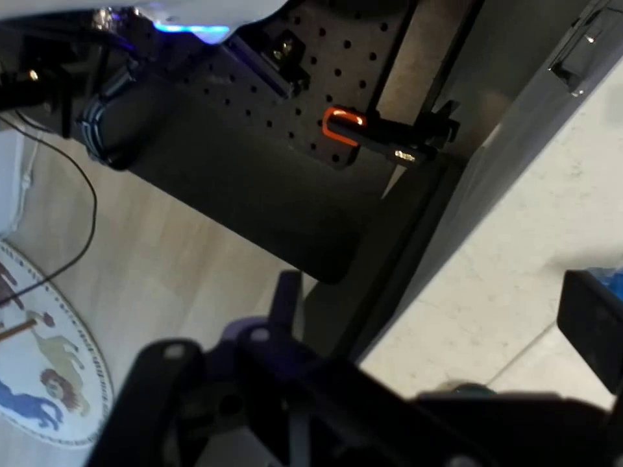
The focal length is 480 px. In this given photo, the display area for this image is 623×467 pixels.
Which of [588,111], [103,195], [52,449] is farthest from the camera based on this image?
[52,449]

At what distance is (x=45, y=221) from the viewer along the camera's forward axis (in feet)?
6.943

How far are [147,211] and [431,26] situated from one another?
5.282 ft

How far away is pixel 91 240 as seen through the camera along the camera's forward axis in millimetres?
2035

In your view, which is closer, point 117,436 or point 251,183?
point 117,436

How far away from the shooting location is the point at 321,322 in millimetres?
582

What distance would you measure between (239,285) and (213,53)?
4.543 ft

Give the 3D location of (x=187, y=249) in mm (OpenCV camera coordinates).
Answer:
(-464, 60, 1819)

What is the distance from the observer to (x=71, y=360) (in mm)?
2535

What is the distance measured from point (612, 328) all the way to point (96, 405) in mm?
2910

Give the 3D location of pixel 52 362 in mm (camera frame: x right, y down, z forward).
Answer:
(-1371, 690, 2625)

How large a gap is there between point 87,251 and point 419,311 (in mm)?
1984

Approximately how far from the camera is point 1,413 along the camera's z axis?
315.1 centimetres

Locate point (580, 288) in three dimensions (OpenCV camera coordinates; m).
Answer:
(0.082, 0.017, 0.141)

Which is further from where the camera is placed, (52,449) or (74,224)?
(52,449)

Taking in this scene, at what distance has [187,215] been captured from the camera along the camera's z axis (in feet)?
5.713

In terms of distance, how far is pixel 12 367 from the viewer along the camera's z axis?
9.314 feet

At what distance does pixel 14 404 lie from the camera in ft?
9.917

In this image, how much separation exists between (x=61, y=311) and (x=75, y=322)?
0.092 metres

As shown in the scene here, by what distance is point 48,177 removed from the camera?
1986mm

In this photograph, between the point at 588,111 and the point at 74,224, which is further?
the point at 74,224

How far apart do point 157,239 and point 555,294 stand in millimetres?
1715

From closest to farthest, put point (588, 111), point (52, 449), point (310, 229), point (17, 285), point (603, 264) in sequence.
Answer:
point (588, 111) < point (603, 264) < point (310, 229) < point (17, 285) < point (52, 449)
